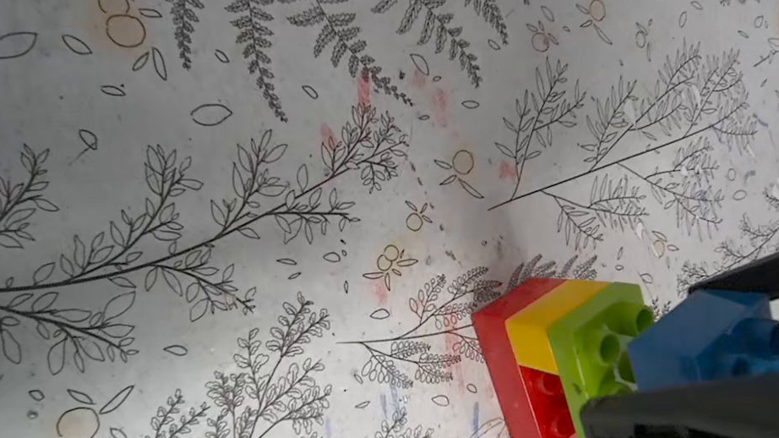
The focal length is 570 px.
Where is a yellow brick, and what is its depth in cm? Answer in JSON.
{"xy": [525, 326], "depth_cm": 17.9}
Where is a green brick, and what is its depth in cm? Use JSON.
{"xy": [592, 334], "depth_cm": 16.6}
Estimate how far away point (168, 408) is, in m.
0.153
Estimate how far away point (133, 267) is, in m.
0.148
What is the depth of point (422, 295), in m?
0.191
